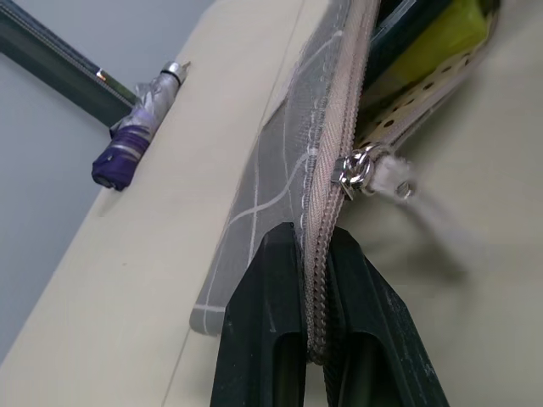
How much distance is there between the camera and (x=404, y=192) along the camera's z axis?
7.7cm

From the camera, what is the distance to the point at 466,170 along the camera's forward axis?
0.136 metres

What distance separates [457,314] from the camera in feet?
0.362

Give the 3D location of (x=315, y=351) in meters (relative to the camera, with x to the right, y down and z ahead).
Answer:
(0.009, 0.030, 0.069)

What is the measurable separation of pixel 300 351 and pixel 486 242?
0.090 meters

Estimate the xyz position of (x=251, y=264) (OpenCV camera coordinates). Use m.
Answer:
(-0.004, 0.013, 0.073)

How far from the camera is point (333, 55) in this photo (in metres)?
0.096

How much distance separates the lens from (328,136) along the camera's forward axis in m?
0.081

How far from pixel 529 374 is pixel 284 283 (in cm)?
7.9

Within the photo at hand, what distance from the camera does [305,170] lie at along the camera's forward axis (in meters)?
0.086

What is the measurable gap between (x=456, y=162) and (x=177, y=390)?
0.183 meters

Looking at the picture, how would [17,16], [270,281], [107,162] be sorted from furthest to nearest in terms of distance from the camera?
[17,16], [107,162], [270,281]

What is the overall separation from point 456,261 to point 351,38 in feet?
0.277

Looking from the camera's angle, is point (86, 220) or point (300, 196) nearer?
point (300, 196)

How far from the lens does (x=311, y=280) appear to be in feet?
0.234

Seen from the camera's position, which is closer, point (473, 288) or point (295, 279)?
point (295, 279)

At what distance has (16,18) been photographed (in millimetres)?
617

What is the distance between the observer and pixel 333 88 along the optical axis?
0.286 feet

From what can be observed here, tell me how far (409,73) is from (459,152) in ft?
0.136

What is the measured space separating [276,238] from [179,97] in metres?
0.515

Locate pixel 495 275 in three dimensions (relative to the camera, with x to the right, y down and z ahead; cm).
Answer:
(7.3, 2.3, 10.9)

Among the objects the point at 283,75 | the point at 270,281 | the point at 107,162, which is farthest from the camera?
the point at 107,162
